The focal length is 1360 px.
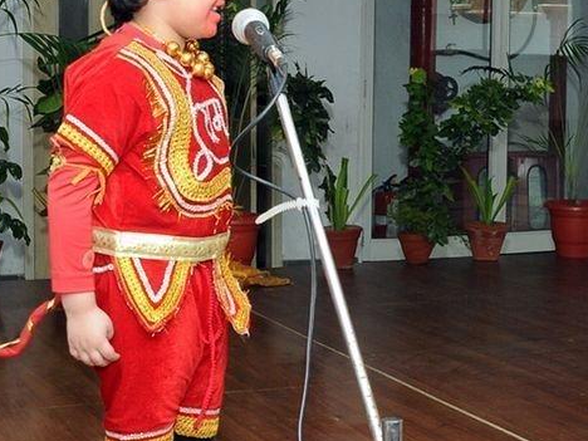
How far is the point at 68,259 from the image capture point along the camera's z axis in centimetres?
236

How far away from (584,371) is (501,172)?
325 centimetres

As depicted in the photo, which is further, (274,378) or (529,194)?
(529,194)

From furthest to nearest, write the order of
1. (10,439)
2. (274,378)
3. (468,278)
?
(468,278) → (274,378) → (10,439)

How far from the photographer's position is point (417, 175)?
769 centimetres

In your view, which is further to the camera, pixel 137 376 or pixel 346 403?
pixel 346 403

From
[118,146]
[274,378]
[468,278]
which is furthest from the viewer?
[468,278]

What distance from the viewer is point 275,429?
4135 millimetres

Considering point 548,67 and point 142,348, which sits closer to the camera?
point 142,348

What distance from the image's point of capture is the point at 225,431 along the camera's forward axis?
4.10 metres

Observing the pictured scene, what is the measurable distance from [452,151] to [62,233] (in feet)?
17.4

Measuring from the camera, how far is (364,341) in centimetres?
550

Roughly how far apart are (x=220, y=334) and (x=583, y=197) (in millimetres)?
6124

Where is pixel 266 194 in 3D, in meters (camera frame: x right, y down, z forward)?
(-0.15, -0.15, 7.56)

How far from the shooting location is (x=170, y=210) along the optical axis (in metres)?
2.46

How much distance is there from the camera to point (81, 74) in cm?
246

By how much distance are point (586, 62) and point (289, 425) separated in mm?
4717

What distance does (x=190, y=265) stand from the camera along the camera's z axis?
2.49 m

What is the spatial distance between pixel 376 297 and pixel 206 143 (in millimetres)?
4096

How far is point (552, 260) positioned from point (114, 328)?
5.61 metres

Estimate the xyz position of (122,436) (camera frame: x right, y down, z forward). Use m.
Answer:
(-0.31, 0.39, 2.49)

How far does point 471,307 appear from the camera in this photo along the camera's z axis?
20.5 feet

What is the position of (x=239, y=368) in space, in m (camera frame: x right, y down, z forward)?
(-0.20, 0.54, 4.94)
